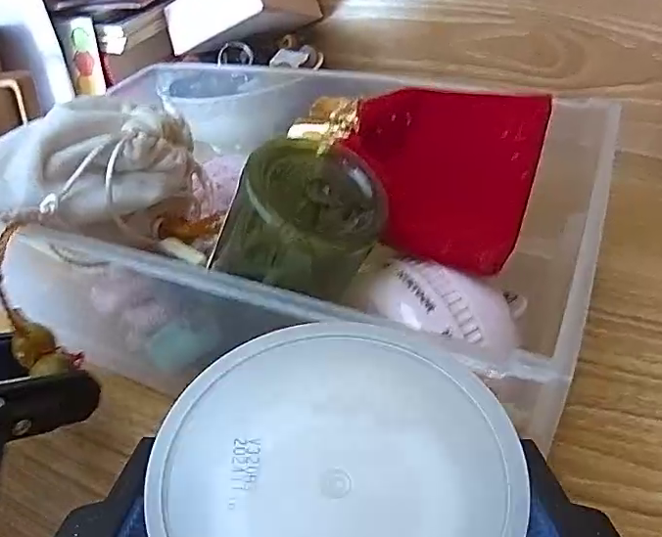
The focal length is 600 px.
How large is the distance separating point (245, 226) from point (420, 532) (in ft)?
0.302

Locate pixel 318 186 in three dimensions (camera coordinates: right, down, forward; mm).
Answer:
(-3, -22, 161)

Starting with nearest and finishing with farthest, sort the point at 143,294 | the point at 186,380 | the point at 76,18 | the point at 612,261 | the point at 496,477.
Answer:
the point at 496,477
the point at 143,294
the point at 186,380
the point at 612,261
the point at 76,18

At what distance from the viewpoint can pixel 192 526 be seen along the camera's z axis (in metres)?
0.091

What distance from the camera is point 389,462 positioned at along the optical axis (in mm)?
97

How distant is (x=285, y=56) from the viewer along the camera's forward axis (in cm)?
35.9

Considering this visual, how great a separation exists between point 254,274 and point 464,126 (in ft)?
0.294

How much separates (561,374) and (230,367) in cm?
7.0

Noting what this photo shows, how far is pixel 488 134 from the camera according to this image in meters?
0.192

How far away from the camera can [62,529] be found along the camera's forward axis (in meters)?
0.083

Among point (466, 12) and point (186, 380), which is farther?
point (466, 12)

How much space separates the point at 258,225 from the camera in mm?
153

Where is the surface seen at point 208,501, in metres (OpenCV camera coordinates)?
(-0.020, 0.038, 0.094)

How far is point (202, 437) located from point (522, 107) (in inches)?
6.03

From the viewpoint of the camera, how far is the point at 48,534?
18.1 centimetres

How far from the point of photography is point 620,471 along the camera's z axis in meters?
0.184

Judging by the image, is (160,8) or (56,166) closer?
(56,166)

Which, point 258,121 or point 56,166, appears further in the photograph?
point 258,121

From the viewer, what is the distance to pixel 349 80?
28.1 cm

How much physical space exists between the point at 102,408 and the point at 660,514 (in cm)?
21.2

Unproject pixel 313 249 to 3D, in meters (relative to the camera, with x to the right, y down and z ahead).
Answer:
(-0.004, -0.005, 0.152)

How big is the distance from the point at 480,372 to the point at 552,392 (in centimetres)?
1.7

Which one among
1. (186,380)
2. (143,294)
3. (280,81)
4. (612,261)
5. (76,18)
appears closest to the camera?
(143,294)
